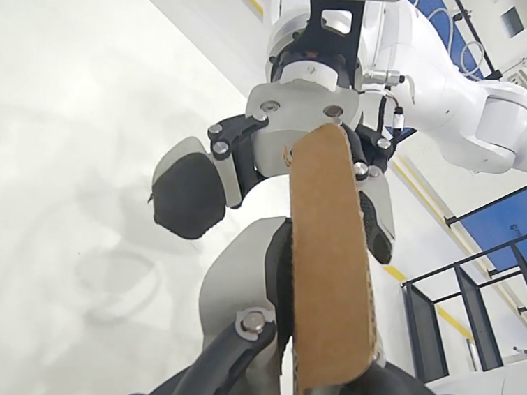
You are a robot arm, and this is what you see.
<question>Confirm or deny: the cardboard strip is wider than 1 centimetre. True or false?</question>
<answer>true</answer>
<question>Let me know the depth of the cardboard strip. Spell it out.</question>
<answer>ten centimetres</answer>
